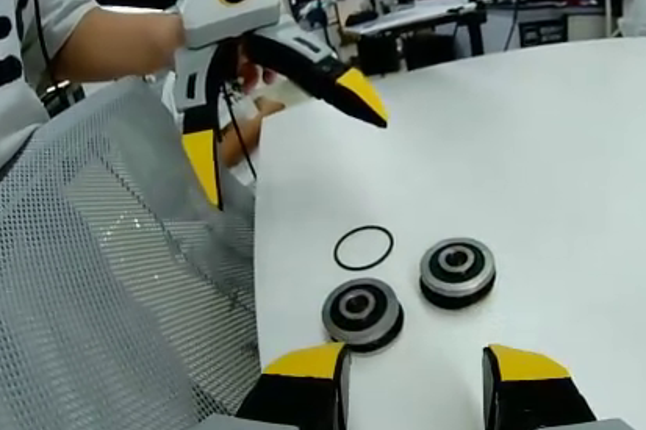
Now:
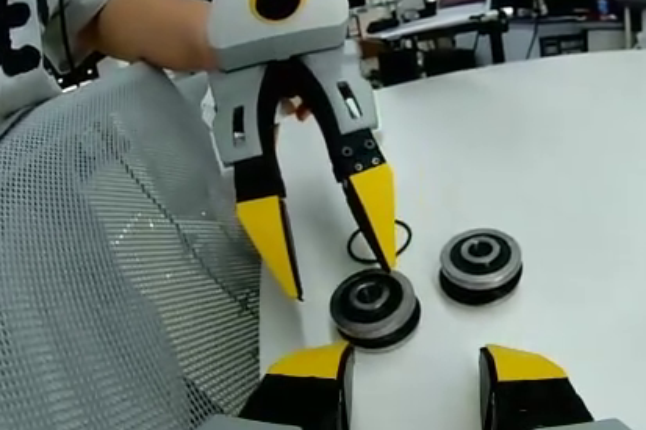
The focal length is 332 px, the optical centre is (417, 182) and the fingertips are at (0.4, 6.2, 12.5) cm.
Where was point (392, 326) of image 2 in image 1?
[378, 332]
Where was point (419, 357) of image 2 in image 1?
[407, 359]
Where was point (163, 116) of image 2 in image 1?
[146, 122]
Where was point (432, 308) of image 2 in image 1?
[414, 314]
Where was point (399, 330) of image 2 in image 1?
[385, 336]
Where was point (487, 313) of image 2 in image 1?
[465, 317]
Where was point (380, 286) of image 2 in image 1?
[366, 296]
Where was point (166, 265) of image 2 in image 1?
[155, 264]
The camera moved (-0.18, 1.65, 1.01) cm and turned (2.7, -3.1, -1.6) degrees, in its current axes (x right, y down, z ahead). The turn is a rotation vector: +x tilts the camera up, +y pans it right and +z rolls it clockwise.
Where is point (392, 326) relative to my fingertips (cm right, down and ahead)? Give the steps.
Match in image 1: (378, 332)
Lens distortion: too large to triangulate
Depth by eye ≈ 13.4 cm
Right of the camera ≈ -1.1 cm
Down from the camera ≈ 6.2 cm
Offset = (right, down, depth) - fingertips = (-1.1, 6.2, 13.4) - (0.4, 6.2, 12.5) = (-1.5, 0.0, 0.9) cm
Between the fingers? maybe
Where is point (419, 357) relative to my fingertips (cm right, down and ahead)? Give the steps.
Match in image 1: (407, 359)
Lens distortion: too large to triangulate
Depth by eye ≈ 13.5 cm
Right of the camera ≈ 0.1 cm
Down from the camera ≈ 7.9 cm
Offset = (right, down, depth) - fingertips = (0.1, 7.9, 13.5) - (0.4, 6.2, 12.5) = (-0.3, 1.7, 1.0) cm
Between the fingers? maybe
